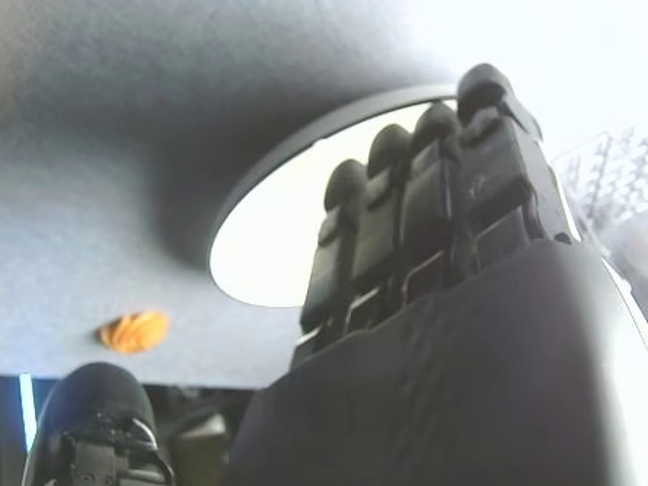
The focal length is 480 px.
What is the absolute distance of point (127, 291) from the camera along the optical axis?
11.36 inches

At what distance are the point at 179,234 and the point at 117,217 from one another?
0.037m

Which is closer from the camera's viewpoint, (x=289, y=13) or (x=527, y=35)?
(x=289, y=13)

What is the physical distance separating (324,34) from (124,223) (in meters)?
0.128

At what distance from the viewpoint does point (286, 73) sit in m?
0.187

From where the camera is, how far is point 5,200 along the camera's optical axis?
19.2 cm

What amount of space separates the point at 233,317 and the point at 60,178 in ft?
0.697

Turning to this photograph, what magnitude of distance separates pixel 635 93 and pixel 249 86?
0.875 feet

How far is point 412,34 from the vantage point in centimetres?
19.4

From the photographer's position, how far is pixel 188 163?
0.212m

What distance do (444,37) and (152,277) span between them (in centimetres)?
20.3

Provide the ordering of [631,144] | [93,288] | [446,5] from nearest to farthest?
[446,5]
[93,288]
[631,144]

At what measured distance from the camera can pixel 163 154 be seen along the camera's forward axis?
0.201m

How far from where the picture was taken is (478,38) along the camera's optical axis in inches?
8.24

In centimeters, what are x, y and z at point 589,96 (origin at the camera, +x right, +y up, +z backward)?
(16.3, 9.0, -28.7)

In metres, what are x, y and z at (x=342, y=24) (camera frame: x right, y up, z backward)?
(0.007, 0.080, -0.177)

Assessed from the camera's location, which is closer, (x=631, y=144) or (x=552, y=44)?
(x=552, y=44)

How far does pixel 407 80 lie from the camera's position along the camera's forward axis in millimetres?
216

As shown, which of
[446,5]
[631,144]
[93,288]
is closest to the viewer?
[446,5]

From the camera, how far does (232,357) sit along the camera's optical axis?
1.558ft

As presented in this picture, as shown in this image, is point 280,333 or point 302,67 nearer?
point 302,67

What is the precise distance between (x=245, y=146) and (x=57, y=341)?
193mm

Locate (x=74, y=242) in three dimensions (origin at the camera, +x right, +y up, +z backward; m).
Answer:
(-0.116, 0.000, -0.231)
